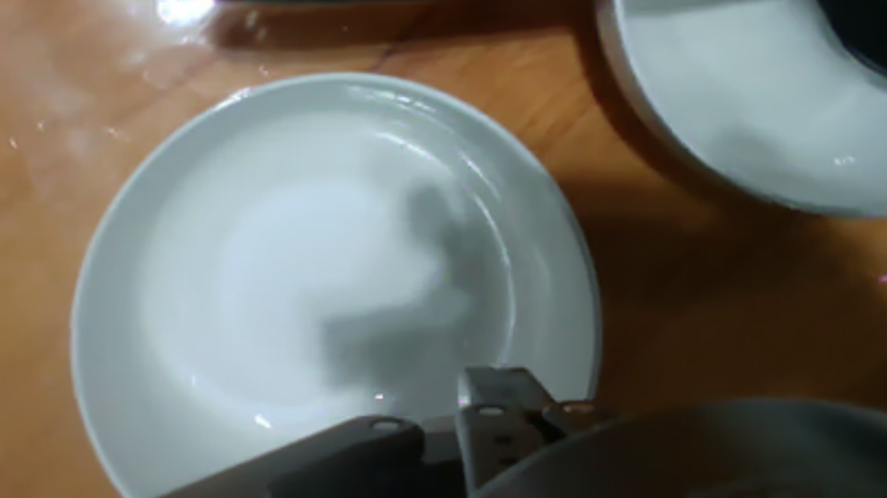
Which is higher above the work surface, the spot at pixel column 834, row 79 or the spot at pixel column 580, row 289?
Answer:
It's the spot at pixel column 580, row 289.
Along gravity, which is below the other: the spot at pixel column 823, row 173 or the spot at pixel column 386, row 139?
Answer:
The spot at pixel column 386, row 139 is lower.
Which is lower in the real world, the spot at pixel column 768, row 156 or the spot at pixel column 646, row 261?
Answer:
The spot at pixel column 646, row 261 is lower.
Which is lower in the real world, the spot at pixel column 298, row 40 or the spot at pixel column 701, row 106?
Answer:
The spot at pixel column 298, row 40 is lower.
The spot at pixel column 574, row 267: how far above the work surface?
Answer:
Its height is 0.077 meters.
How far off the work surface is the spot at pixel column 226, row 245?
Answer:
It's 0.016 meters up.
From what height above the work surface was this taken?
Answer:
The camera is at 0.420 meters.
